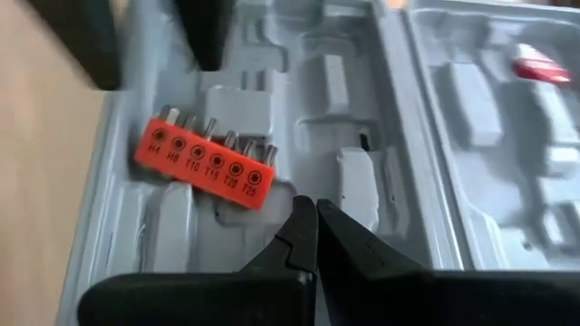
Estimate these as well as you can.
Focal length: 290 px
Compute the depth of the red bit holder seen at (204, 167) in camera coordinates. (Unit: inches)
4.5
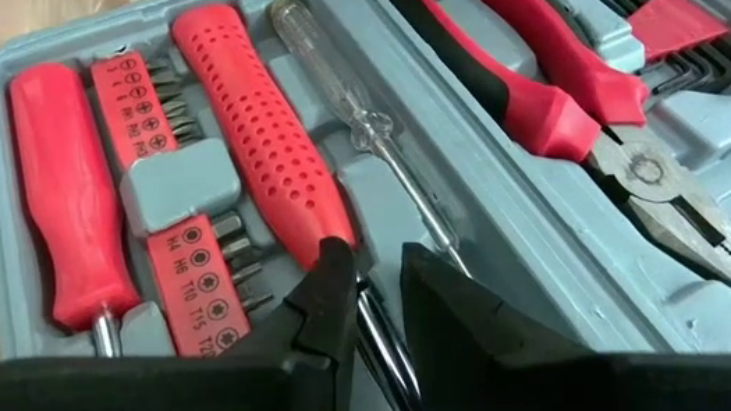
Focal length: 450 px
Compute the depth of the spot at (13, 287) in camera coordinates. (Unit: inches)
3.9
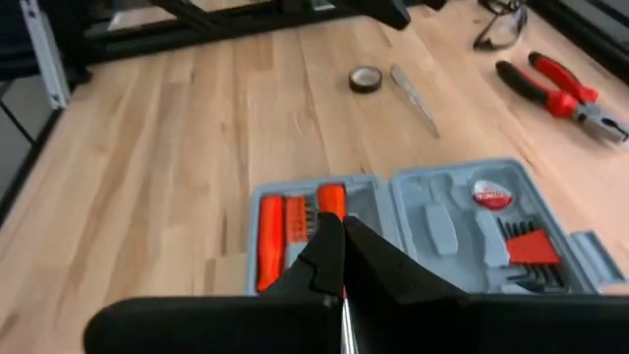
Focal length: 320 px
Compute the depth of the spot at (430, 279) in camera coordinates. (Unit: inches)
2.5
